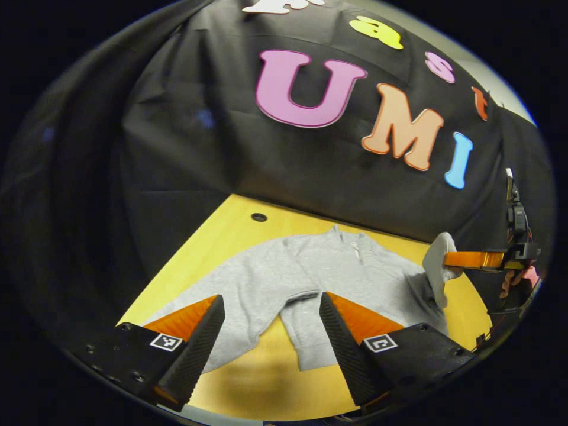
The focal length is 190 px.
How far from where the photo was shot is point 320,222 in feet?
2.196

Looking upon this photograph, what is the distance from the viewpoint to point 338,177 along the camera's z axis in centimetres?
61.7

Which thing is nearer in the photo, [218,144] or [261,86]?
[261,86]

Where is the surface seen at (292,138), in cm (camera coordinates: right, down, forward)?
(2.9, -26.9, 55.6)

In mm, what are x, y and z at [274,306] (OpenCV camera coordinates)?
(-15, 184, 293)

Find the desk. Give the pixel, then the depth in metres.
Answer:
[228, 236], 0.480 metres

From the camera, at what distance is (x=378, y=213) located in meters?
0.667

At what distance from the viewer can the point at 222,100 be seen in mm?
484

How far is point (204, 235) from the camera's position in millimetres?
460

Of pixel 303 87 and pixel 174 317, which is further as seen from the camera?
pixel 303 87

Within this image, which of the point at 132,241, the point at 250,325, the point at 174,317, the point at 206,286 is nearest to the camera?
the point at 174,317

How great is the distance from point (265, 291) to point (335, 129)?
54.4 centimetres

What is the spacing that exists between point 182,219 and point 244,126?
437 mm

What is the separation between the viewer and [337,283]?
16.14 inches

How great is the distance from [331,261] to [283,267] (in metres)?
0.148

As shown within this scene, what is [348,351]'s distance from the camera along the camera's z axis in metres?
0.070

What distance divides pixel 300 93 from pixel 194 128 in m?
0.359

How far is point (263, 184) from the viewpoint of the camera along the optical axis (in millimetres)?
662
